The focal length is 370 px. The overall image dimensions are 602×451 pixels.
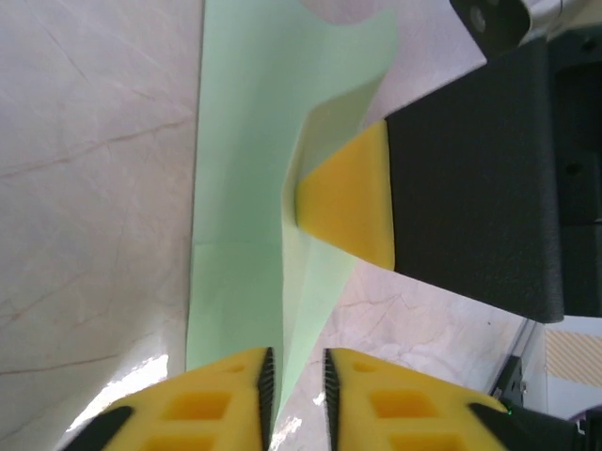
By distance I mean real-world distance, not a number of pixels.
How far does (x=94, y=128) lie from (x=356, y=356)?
3.33 inches

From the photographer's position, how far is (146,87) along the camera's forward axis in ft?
0.334

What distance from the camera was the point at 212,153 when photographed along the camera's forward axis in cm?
11.8

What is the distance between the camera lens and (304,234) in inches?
5.99

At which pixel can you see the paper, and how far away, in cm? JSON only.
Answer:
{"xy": [245, 169], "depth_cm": 12.9}

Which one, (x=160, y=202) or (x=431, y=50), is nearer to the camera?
(x=160, y=202)

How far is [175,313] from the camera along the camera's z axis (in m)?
0.109

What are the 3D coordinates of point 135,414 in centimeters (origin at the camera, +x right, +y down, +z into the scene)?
(-2.7, 3.2, 6.1)

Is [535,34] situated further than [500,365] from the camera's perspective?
No

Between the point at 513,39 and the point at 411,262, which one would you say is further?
the point at 513,39

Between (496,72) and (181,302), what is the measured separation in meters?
0.100

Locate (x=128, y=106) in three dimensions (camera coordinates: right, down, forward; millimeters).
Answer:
(-45, -32, 98)

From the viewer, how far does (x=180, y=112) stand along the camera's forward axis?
0.110 metres

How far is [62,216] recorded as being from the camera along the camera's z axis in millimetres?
87

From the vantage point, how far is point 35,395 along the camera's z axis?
83 mm

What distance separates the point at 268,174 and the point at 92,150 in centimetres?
6.1

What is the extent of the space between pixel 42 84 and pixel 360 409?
0.096 m

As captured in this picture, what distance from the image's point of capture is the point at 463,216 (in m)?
0.080
